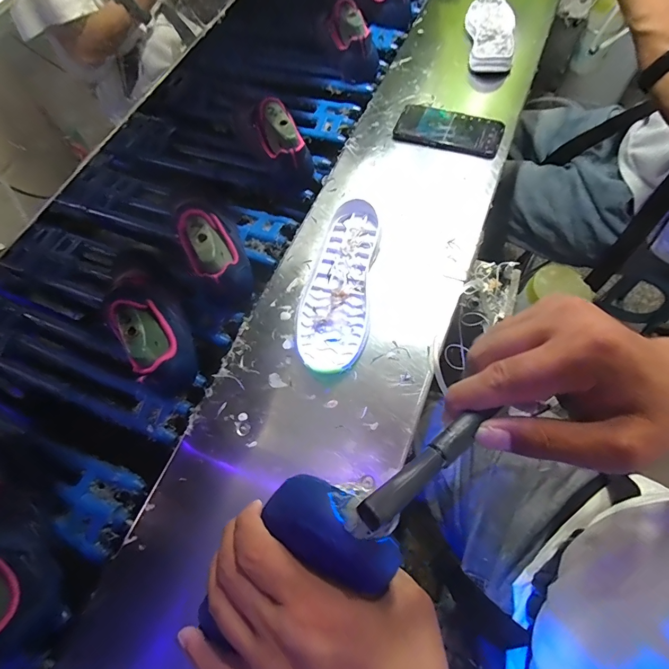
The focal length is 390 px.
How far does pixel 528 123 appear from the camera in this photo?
2.767ft

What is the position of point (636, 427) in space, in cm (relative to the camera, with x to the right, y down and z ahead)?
(14.1, 4.3, 17.9)

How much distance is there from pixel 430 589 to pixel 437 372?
0.753 metres

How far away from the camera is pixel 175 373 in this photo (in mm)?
465

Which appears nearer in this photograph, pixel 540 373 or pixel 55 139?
pixel 540 373

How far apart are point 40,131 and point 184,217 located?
66.2cm

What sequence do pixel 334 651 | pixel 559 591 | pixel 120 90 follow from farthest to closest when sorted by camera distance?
pixel 120 90 → pixel 559 591 → pixel 334 651

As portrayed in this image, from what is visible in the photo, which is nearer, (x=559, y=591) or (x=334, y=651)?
(x=334, y=651)

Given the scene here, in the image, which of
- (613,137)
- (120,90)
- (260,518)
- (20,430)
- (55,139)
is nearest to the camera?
(260,518)

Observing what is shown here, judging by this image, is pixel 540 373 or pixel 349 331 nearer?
pixel 540 373

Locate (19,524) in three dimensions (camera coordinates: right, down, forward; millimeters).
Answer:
(-328, 198, 402)

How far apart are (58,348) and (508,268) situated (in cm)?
64.7

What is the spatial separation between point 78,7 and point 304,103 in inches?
15.65

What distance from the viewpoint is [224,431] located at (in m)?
0.440

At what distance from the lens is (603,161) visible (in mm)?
684

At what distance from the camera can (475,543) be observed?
446 millimetres

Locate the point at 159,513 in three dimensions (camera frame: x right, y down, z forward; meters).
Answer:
(-0.207, 0.211, 0.455)

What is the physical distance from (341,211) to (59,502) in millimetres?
500

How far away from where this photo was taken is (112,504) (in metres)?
0.452

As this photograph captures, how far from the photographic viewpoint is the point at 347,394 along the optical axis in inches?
17.31

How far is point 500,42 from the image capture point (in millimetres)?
663

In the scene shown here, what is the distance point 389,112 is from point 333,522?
0.650m

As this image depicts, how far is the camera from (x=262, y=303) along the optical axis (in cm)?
51.1
